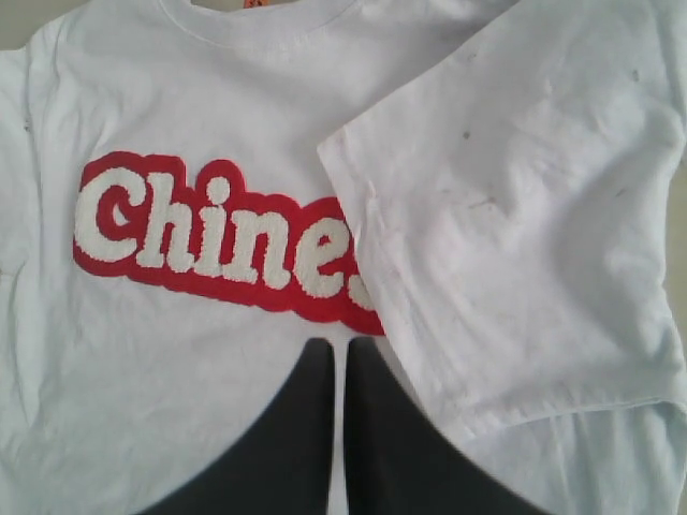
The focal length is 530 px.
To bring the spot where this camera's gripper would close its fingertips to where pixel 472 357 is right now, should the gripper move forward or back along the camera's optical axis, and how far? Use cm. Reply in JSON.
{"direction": "forward", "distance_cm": 12.3}

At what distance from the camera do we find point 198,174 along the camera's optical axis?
351mm

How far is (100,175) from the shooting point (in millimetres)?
393

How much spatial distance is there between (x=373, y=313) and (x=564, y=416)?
0.10 m

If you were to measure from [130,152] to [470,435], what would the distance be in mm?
294

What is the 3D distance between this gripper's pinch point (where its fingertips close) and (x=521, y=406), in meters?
0.14

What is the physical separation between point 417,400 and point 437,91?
152 mm

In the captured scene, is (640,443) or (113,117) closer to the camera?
(640,443)

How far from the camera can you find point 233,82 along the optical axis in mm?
341

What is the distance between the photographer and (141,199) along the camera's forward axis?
1.220ft

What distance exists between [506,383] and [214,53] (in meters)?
0.26

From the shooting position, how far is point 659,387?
0.676 feet

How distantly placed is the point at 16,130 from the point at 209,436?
0.31m

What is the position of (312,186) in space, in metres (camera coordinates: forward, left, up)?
(0.307, 0.017, 0.029)

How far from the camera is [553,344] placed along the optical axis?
230mm

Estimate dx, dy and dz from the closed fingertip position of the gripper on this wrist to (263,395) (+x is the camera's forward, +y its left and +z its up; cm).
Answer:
(18.3, 4.4, -5.9)

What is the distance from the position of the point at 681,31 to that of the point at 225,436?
0.30 metres

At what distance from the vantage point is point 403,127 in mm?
273

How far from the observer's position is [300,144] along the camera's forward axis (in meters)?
0.31

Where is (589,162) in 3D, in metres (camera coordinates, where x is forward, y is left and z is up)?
(0.223, -0.104, 0.031)

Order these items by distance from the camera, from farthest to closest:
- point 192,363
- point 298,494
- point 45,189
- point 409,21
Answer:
point 45,189
point 192,363
point 409,21
point 298,494

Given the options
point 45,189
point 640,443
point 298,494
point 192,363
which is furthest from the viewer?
point 45,189

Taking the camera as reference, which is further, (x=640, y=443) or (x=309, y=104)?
(x=309, y=104)

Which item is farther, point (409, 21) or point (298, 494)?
point (409, 21)

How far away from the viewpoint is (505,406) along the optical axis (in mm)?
236

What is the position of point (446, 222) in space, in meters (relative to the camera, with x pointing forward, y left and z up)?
(0.254, -0.050, 0.007)

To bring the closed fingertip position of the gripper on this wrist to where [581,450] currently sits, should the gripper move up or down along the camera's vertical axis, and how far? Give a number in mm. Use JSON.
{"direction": "down", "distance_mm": 57}
